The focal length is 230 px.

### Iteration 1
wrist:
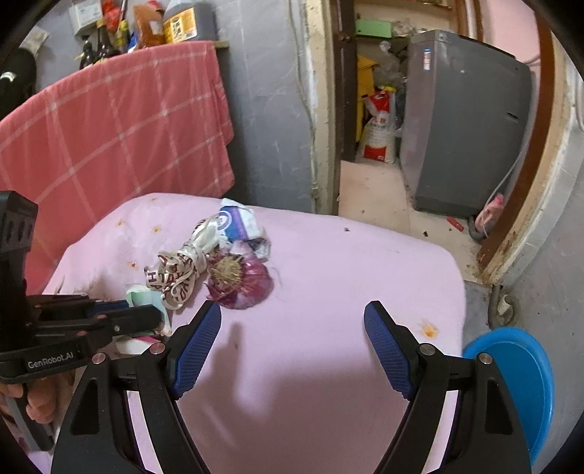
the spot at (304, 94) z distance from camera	18.1 inches
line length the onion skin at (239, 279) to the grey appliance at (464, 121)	38.0 inches
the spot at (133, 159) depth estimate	11.8 inches
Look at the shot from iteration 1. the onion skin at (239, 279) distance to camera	5.6 inches

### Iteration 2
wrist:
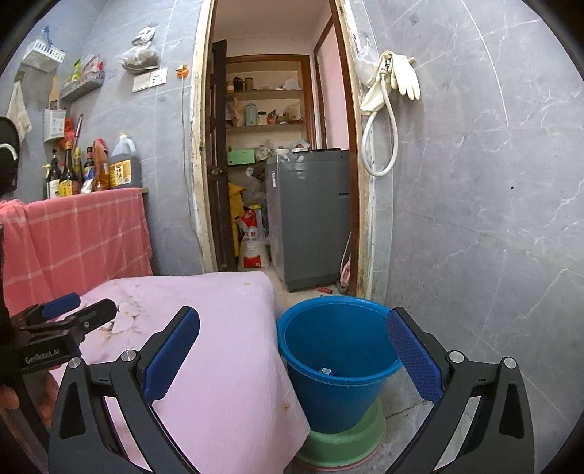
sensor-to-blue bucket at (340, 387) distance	11.4 inches
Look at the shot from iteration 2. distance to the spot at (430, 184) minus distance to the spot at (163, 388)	23.8 inches
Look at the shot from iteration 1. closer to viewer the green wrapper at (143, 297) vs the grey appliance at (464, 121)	the green wrapper
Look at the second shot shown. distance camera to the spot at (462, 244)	21.4 inches
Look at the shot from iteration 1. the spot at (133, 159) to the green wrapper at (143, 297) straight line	11.4 inches
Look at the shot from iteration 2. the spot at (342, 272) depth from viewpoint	54.7 inches
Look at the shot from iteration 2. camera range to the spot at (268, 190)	61.4 inches
